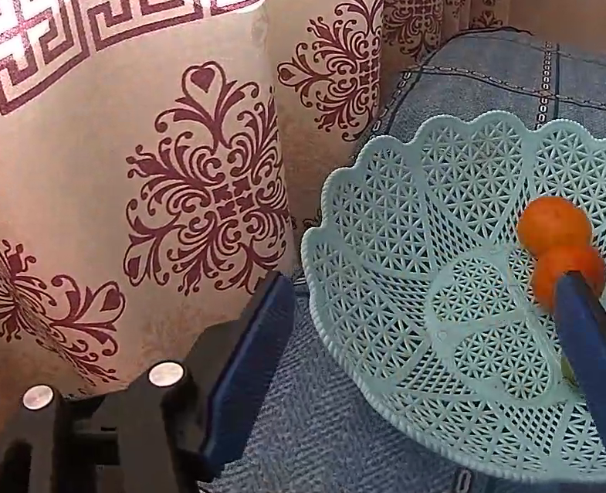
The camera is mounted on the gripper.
[INFO] shallower of the point at [403, 326] and the point at [52, 103]: The point at [52, 103].
[INFO] depth at the point at [272, 397]: 211 millimeters.
[INFO] distance between the point at [52, 103] and the point at [272, 397]: 150 millimeters.
[INFO] farther item, the point at [523, 466] vs the point at [512, 195]: The point at [512, 195].
